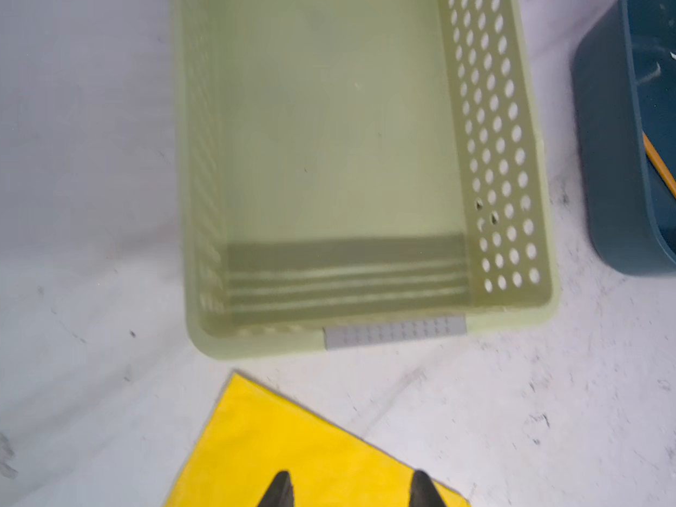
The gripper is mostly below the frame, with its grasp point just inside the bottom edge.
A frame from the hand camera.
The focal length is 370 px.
- Distance and direction, both horizontal and vertical, from the gripper's aim to the empty green basket at pixel (498,133)?
(A) right: 105 millimetres, down: 61 millimetres
(B) left: 105 millimetres, down: 61 millimetres
(C) right: 105 millimetres, up: 61 millimetres
(D) left: 105 millimetres, up: 61 millimetres
- (C) right: 105 millimetres, up: 61 millimetres
- Along the approach vector, what's the offset from the TCP to the empty green basket at pixel (498,133)?
(A) 124 millimetres
(B) 213 millimetres
- (B) 213 millimetres
